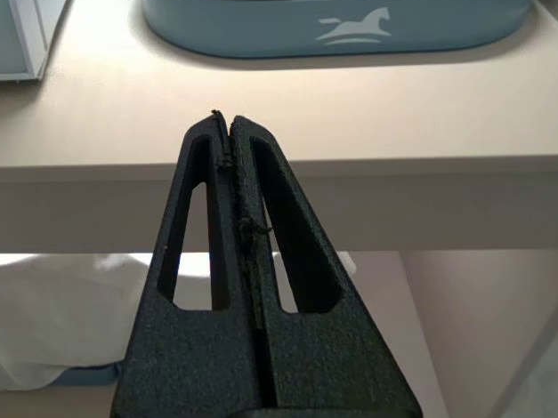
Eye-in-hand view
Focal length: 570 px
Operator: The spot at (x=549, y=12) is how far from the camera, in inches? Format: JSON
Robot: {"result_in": 20.5}
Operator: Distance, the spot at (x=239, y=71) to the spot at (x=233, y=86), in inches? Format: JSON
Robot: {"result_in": 0.9}
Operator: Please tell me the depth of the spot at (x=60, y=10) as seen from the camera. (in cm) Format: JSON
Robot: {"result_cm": 47.1}
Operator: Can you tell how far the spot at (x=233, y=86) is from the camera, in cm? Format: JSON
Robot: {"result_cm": 43.0}
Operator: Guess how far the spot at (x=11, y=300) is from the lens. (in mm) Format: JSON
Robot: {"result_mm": 640}
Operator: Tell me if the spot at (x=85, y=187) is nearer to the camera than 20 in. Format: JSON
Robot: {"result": true}
